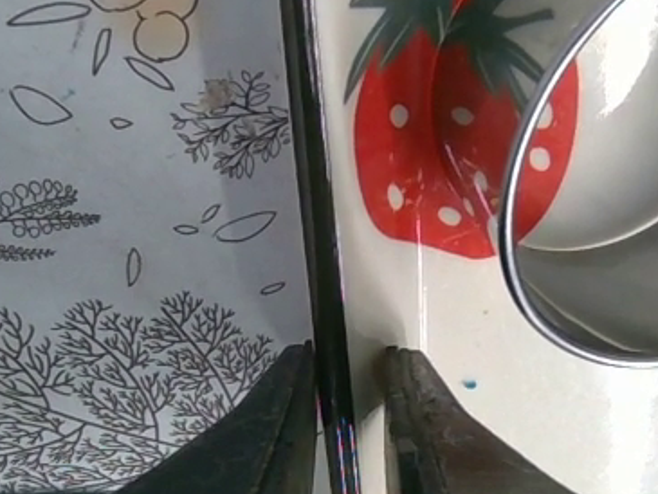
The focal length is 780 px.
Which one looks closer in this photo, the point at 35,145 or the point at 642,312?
the point at 35,145

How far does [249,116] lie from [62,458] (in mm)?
79

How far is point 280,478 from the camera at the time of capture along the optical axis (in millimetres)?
82

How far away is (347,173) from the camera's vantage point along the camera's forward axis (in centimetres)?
13.6

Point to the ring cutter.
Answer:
(648, 96)

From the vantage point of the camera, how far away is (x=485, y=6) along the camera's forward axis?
12.5 cm

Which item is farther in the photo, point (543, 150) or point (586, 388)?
point (586, 388)

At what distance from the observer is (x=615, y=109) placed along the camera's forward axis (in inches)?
5.58

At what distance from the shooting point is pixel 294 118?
0.130 metres

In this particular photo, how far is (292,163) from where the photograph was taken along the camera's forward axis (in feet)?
0.442

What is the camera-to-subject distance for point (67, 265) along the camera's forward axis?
0.136m

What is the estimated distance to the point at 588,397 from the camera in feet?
0.568

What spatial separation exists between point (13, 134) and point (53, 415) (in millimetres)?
56

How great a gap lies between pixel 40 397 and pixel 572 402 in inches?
4.43

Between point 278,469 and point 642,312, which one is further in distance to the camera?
point 642,312

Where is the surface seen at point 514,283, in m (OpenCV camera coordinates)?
(0.032, 0.006, 0.132)

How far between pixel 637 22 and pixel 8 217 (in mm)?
112

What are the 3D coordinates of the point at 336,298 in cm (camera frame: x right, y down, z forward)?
(0.2, 1.0, 14.6)
